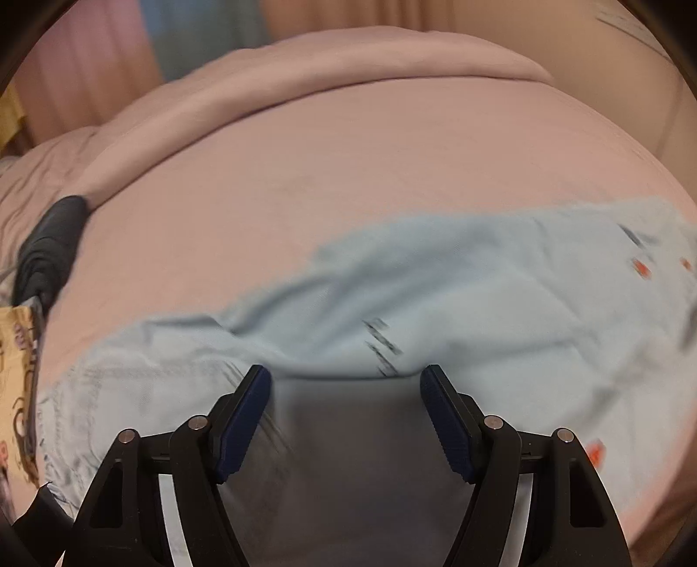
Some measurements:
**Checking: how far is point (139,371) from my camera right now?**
approx. 5.1 inches

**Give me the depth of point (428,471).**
approx. 3.5 inches

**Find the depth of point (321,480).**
approx. 3.7 inches

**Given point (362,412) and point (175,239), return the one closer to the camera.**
point (362,412)

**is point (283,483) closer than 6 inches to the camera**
yes

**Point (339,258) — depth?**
approx. 5.7 inches

